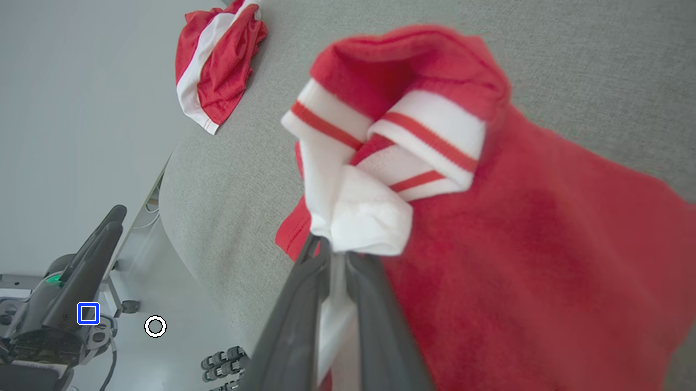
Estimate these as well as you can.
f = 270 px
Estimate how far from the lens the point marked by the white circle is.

approximately 85.2 cm

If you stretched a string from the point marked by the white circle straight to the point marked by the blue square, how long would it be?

approximately 88.0 cm

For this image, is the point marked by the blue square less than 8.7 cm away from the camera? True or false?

false

